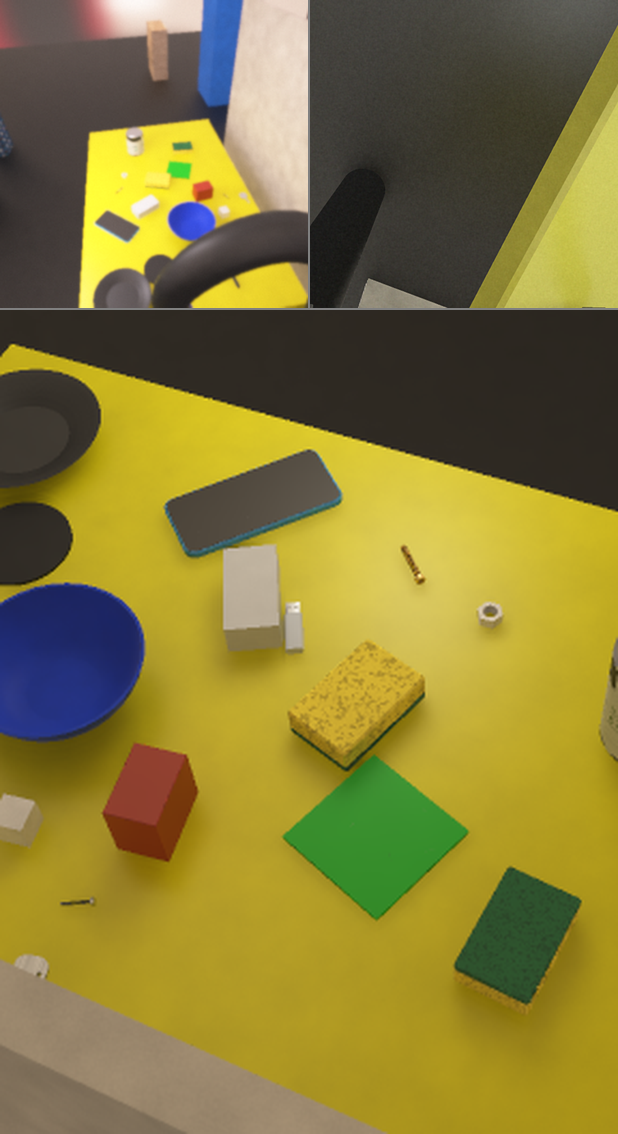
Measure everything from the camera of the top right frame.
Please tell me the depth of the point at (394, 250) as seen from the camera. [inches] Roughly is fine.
35 in

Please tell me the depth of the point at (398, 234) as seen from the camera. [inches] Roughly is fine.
34 in

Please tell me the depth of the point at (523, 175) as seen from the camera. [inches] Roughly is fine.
33 in

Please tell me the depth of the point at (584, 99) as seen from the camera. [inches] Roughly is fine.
6 in

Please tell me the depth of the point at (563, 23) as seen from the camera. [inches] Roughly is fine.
30 in

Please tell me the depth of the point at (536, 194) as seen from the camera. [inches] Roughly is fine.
6 in

